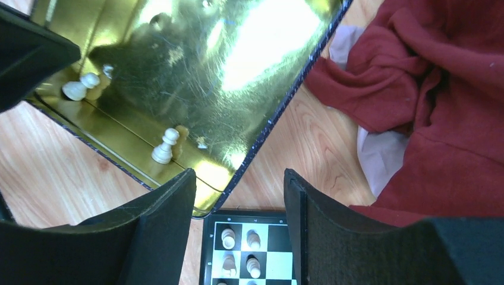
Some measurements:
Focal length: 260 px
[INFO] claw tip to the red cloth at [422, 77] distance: 23.9 cm
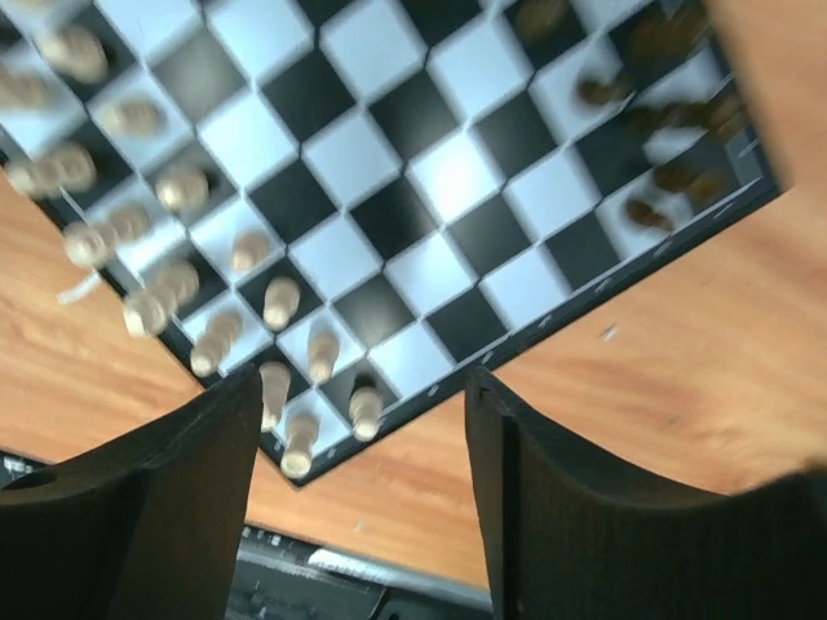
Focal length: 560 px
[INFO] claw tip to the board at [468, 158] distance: 13.2 cm
